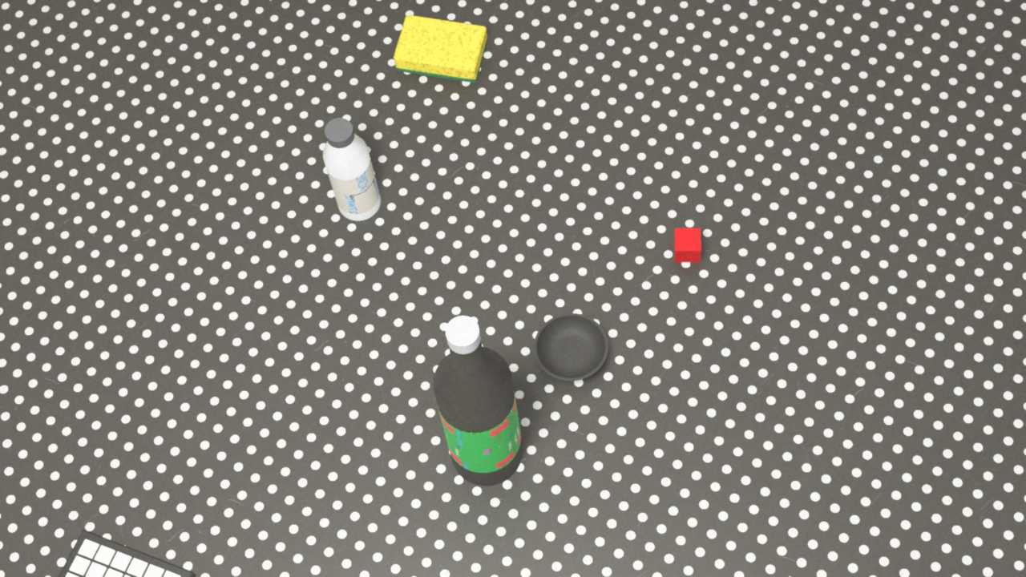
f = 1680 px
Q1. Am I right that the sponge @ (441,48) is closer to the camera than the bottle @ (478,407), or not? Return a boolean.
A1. False

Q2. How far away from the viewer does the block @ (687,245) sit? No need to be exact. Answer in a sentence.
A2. It's roughly 183 centimeters from the lens.

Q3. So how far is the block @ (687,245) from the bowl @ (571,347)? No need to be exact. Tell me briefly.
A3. Approximately 17 centimeters.

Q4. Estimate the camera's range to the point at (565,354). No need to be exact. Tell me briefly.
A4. 181 centimeters from the camera.

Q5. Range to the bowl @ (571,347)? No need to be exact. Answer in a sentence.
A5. The bowl @ (571,347) sits about 181 centimeters away.

